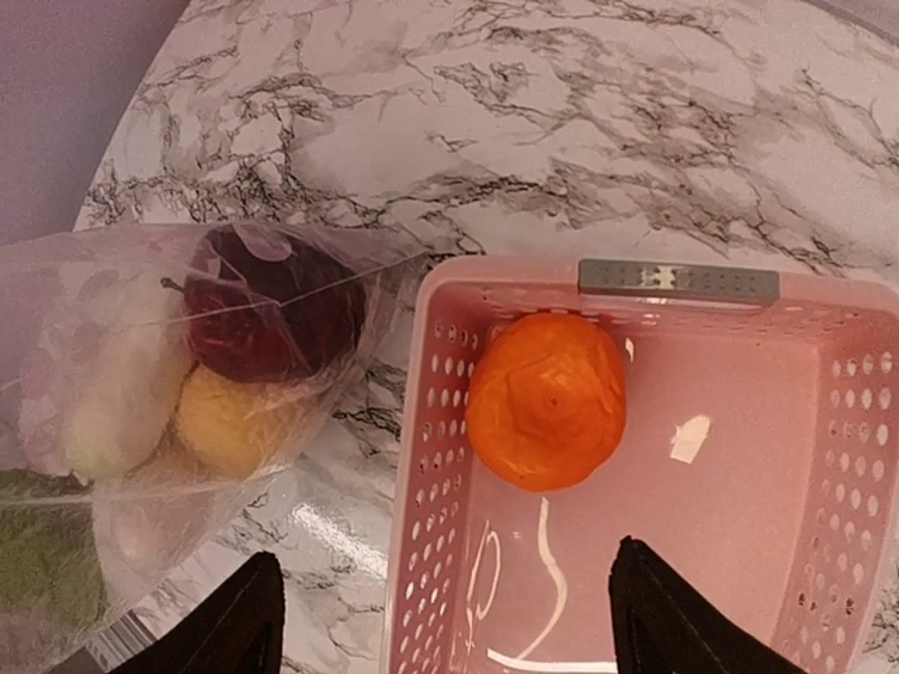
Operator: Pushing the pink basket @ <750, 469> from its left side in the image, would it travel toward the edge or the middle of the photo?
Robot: the edge
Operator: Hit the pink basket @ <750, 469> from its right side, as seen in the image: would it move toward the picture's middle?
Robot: yes
